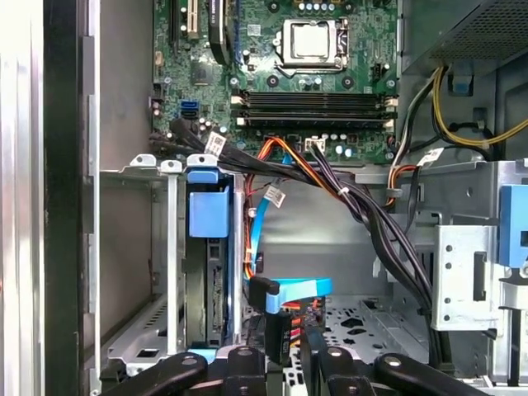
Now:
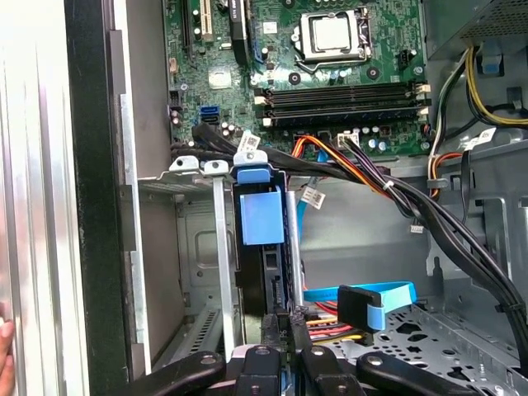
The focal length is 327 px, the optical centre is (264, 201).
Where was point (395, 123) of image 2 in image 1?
[363, 132]
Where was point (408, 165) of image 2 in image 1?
[373, 172]
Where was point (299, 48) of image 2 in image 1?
[280, 52]
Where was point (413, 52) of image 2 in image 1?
[386, 66]
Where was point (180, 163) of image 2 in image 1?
[140, 160]
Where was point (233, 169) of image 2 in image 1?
[186, 169]
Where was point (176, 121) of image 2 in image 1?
[156, 113]
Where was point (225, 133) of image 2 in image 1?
[202, 128]
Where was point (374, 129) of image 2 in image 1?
[342, 137]
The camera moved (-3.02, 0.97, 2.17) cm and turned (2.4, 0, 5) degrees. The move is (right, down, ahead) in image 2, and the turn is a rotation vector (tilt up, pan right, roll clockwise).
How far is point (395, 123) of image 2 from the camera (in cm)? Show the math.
In image 1: (363, 132)
Lens distortion: small
Without the rotation = (363, 132) rotated by (-2.4, 0, -5) degrees = (356, 138)
Parallax in x = 356 - 395 = -39 px
Pixels from centre = 356 - 264 = 92 px
Depth = (focal length * move right - pixels from centre * move ahead) / parallax = (327 * (-3.02) - 92 * 2.17) / (-39) = (-987.54 - 199.64) / (-39) = -1187.18 / (-39) = 30.4 cm
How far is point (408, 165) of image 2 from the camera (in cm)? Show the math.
In image 1: (373, 172)
Lens distortion: small
Without the rotation = (373, 172) rotated by (-2.4, 0, -5) degrees = (370, 176)
Parallax in x = 370 - 408 = -38 px
Pixels from centre = 370 - 264 = 106 px
Depth = (focal length * move right - pixels from centre * move ahead) / parallax = (327 * (-3.02) - 106 * 2.17) / (-38) = (-987.54 - 230.02) / (-38) = -1217.56 / (-38) = 32.0 cm
